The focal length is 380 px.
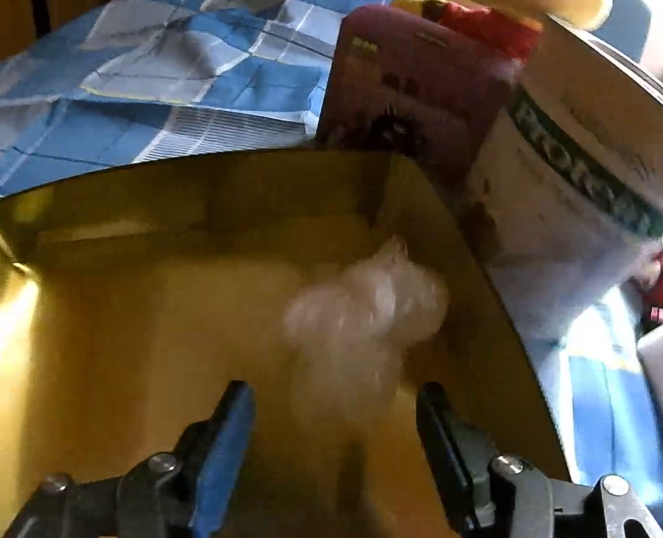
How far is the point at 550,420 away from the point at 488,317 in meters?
0.055

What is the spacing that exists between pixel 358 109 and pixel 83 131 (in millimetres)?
250

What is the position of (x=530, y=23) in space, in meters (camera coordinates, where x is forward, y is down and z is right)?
(0.179, -0.158, 0.124)

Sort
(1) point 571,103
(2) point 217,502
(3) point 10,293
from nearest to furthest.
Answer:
1. (2) point 217,502
2. (1) point 571,103
3. (3) point 10,293

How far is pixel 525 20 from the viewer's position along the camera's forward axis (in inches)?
7.01

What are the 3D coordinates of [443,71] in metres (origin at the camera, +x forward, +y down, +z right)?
(0.191, -0.114, 0.064)

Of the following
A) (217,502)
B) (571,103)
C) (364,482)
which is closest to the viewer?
(217,502)

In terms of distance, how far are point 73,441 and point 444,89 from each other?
273 millimetres

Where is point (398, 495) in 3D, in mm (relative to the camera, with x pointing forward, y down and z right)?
(147, 102, 30)

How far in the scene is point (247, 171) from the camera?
0.678ft

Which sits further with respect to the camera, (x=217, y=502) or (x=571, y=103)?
(x=571, y=103)

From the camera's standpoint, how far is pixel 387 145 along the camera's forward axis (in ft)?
0.768

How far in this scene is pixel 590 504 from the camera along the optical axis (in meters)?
0.060

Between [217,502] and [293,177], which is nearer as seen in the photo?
[217,502]

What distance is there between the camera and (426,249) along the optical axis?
0.202 meters

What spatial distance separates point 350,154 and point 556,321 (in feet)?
0.516

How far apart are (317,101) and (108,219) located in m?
0.212

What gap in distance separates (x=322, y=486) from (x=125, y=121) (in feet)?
1.066

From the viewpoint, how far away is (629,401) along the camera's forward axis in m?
0.196

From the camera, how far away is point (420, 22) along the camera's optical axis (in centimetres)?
19.1

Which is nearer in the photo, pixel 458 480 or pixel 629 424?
pixel 458 480

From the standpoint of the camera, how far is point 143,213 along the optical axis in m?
0.206

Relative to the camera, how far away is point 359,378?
153 mm
